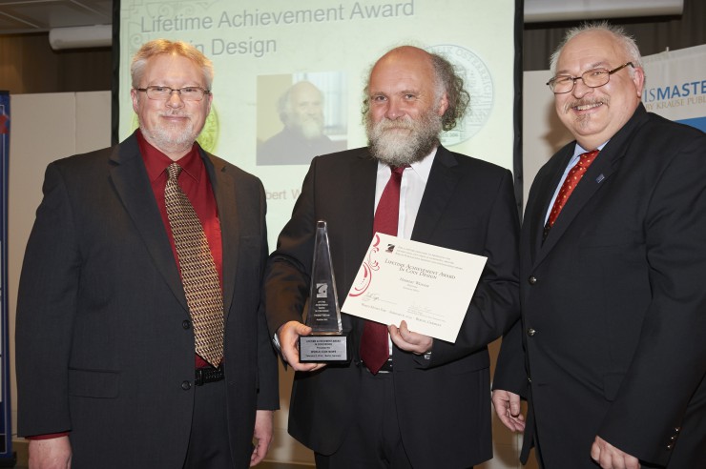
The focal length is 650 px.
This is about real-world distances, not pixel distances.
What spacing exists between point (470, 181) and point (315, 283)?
0.76 m

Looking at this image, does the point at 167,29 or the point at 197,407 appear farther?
the point at 167,29

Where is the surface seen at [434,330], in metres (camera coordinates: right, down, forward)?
(0.29, 0.34, 2.26)

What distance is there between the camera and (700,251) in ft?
6.46

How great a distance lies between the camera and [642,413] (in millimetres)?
1974

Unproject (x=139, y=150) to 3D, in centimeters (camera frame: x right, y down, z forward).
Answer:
(-84, -33, 254)

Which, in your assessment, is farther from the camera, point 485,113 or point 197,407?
point 485,113

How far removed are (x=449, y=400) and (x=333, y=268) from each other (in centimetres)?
67

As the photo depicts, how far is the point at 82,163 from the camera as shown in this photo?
2.42 m

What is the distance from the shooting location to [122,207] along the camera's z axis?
2.38 meters

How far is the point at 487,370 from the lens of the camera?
2.58m

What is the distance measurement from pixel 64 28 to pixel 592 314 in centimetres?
646

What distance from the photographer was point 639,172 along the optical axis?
7.07ft

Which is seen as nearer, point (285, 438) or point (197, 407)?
point (197, 407)

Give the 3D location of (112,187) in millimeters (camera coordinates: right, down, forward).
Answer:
(-894, -175, 2402)

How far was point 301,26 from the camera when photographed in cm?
463

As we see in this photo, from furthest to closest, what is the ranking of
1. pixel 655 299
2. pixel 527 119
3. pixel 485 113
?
pixel 527 119 → pixel 485 113 → pixel 655 299

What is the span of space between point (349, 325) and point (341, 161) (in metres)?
0.72

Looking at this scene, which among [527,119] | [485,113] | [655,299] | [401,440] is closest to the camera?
[655,299]

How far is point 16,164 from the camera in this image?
20.2 ft

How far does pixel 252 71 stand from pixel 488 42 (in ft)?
5.51

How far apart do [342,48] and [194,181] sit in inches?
91.2

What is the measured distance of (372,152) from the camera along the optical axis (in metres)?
2.67
